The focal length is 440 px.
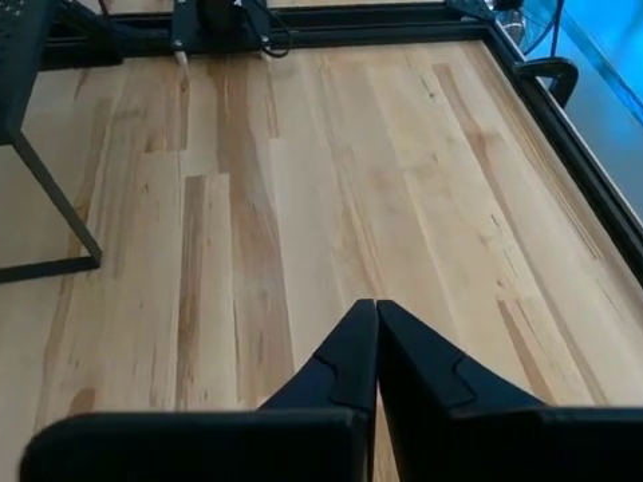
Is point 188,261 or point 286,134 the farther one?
point 286,134

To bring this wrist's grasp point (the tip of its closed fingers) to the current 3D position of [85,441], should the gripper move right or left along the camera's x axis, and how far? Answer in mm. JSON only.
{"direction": "left", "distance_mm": 34}

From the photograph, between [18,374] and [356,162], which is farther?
[356,162]

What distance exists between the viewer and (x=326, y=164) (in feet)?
1.52

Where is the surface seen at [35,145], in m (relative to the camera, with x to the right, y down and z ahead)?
(-0.304, -0.102, 0.469)

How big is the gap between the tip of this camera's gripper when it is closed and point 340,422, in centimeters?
7.5

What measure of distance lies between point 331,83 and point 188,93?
0.574 ft

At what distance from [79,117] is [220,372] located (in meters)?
0.35

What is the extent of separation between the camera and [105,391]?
0.32m

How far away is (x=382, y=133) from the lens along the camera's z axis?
0.49 m

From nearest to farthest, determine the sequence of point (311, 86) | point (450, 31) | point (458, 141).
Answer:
point (458, 141) < point (311, 86) < point (450, 31)

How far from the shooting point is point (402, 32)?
0.60 m

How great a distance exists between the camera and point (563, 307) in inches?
14.48

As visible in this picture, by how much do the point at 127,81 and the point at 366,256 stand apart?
1.237 feet

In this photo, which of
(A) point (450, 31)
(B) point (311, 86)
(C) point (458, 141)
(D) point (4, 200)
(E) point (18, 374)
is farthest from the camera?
(A) point (450, 31)

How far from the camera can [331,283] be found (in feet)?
1.24

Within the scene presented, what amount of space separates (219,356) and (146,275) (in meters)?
0.10

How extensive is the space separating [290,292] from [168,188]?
0.566 ft

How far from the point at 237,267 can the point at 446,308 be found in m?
0.18

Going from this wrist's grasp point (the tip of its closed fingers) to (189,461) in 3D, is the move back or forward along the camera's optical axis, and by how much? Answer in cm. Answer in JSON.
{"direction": "back", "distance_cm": 7.3}

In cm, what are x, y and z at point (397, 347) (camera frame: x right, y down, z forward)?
(1.4, 1.9, 7.8)

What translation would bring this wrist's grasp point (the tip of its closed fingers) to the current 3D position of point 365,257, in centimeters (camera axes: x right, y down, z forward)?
(2.5, -0.4, 28.6)

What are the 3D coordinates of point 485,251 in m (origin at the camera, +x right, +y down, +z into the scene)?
(0.154, 0.009, 0.401)

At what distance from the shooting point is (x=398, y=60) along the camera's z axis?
22.72 inches

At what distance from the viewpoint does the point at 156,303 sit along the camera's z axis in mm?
365

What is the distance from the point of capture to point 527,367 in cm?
33.7

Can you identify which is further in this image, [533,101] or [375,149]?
[533,101]
